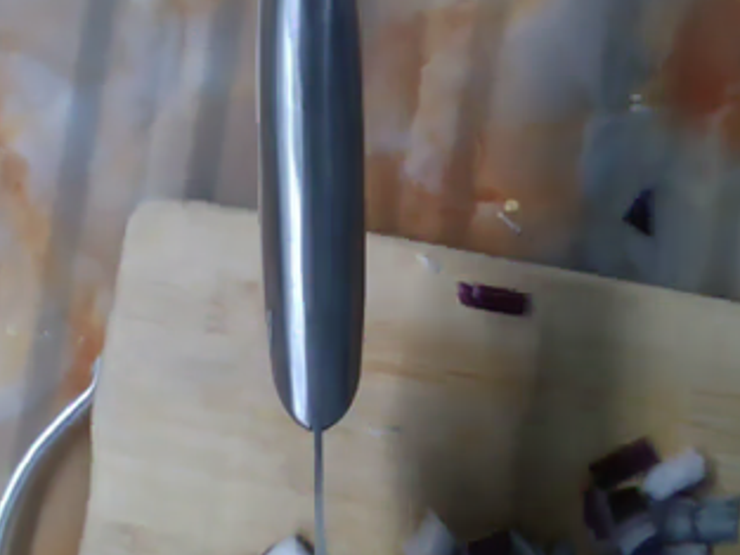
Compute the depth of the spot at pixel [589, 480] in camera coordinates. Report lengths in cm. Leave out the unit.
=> 30.3
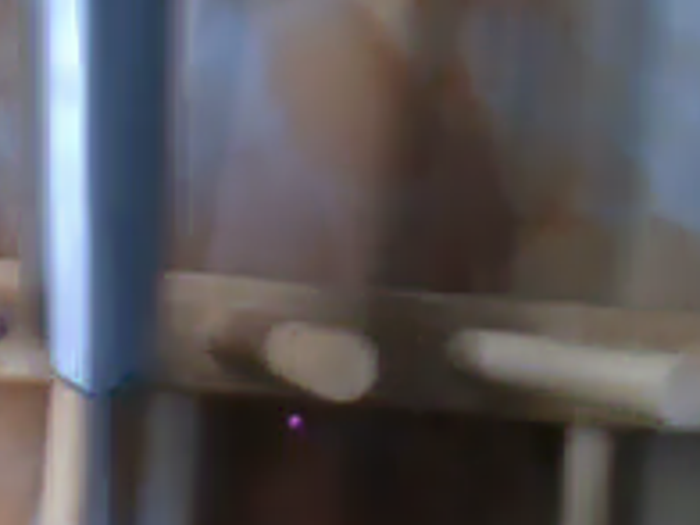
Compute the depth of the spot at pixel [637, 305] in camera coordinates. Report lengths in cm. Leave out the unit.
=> 31.3
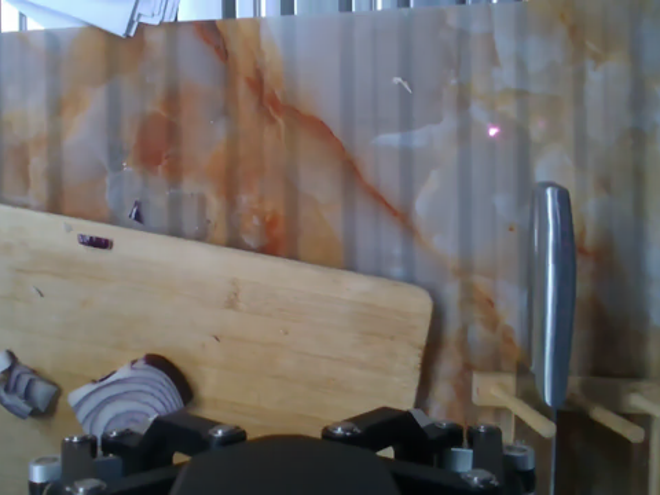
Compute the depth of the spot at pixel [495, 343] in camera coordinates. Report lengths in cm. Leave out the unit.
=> 43.6
